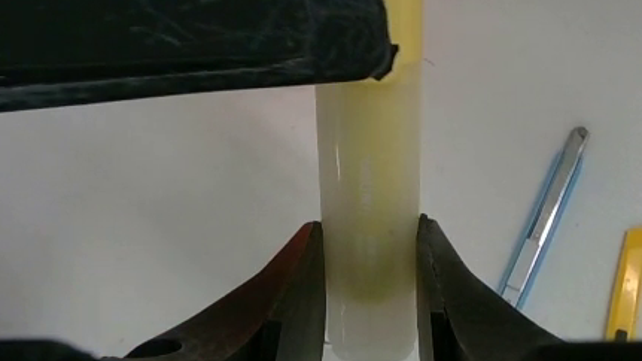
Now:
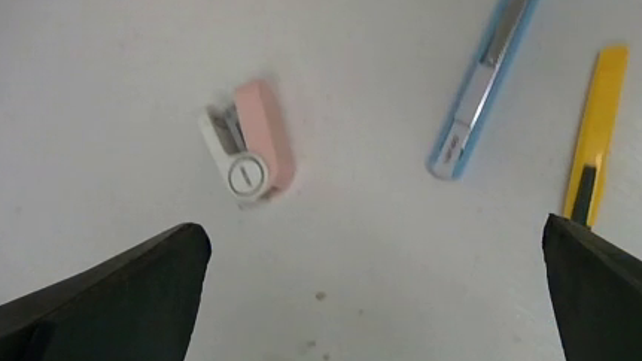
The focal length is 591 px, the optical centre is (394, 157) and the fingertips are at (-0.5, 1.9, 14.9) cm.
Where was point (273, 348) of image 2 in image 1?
out of view
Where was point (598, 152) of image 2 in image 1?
[628, 319]
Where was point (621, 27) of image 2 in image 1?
out of view
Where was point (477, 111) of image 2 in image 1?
[525, 277]
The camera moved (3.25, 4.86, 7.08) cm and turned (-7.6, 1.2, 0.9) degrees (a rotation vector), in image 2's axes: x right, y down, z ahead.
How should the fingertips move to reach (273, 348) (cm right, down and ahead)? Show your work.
In image 1: out of view, so can't triangulate
Estimated depth ≈ 32.7 cm
Right of the camera = (x − centre x) × depth / focal length = (273 − 394) × 32.7 / 591 = -6.7 cm
Down from the camera = (y − centre y) × depth / focal length = (348 − 157) × 32.7 / 591 = 10.6 cm
From the fingertips = (right, down, depth) − fingertips = (-6.7, 10.6, 32.7) − (-0.5, 1.9, 14.9) = (-6.2, 8.7, 17.8) cm
If I closed now, would that point be between the fingertips? no
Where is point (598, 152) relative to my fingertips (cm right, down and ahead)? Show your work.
In image 1: (628, 319)
Lens distortion: small
Corrected for the turn = (628, 319) rotated by (7.6, -1.2, -0.9) degrees = (610, 233)
Shift in y = 233 − 152 = 81 px
Pixels from centre = 233 − 157 = 76 px
Depth = (focal length × move down − pixels from centre × move ahead) / shift = (591 × 4.86 − 76 × 7.08) / 81 = (2872.26 − 538.08) / 81 = 2334.18 / 81 = 28.8 cm
Right of the camera = (x − centre x) × depth / focal length = (598 − 394) × 28.8 / 591 = 9.9 cm
Down from the camera = (y − centre y) × depth / focal length = (152 − 157) × 28.8 / 591 = -0.2 cm
From the fingertips = (right, down, depth) − fingertips = (9.9, -0.2, 28.8) − (-0.5, 1.9, 14.9) = (10.4, -2.1, 13.9) cm
If I closed now, would that point be between the fingertips? no
